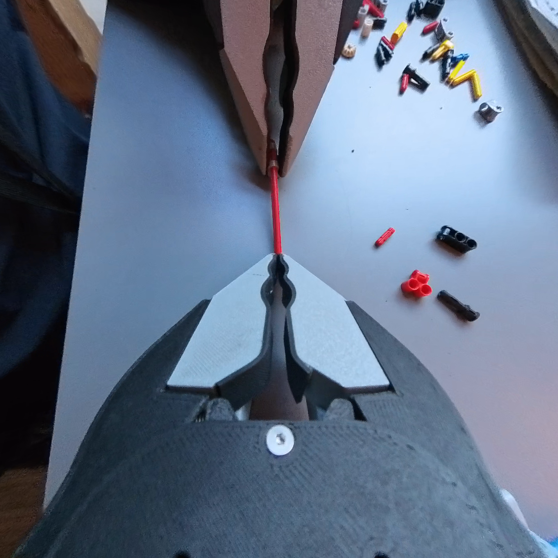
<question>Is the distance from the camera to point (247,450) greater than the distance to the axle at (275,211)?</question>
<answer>no</answer>
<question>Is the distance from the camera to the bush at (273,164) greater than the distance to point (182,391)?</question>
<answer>yes</answer>
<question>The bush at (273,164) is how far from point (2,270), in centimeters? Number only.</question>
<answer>18.3</answer>
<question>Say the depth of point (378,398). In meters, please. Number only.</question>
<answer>0.062</answer>
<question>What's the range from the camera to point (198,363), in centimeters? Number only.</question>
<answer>7.0</answer>
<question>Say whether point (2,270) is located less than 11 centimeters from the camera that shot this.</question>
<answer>no</answer>
